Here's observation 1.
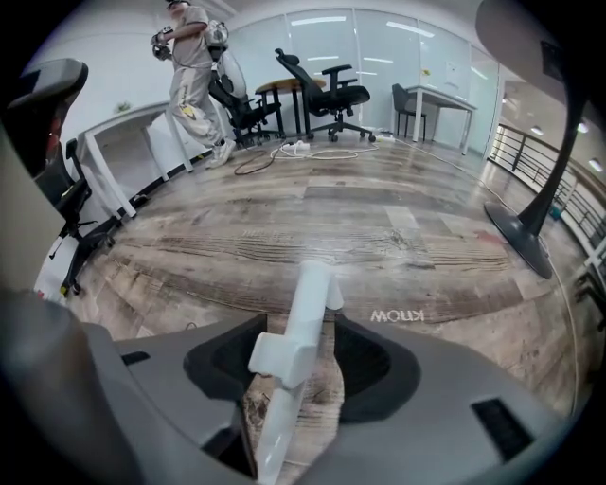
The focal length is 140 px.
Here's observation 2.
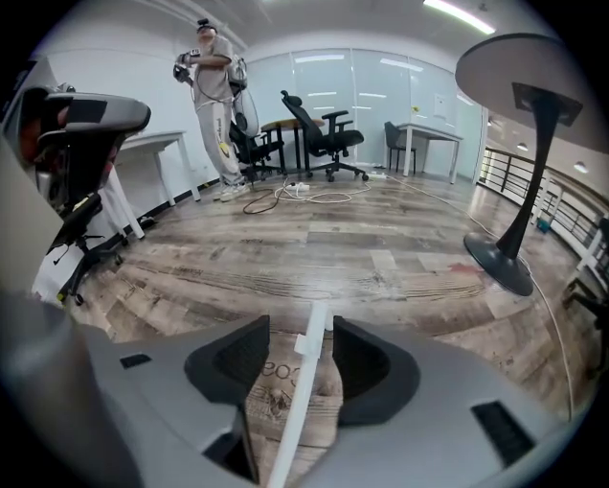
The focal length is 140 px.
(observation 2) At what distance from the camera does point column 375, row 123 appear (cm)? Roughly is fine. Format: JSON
{"value_cm": 205}
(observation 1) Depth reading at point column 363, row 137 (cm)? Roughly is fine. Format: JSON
{"value_cm": 126}
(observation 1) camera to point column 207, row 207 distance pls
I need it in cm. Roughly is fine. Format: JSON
{"value_cm": 46}
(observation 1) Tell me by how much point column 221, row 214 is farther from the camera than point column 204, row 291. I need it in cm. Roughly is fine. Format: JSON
{"value_cm": 17}
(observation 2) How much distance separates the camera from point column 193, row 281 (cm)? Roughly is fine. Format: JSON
{"value_cm": 40}
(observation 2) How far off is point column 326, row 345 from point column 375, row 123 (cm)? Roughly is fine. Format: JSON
{"value_cm": 326}
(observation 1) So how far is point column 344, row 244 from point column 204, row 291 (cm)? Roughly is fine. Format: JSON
{"value_cm": 28}
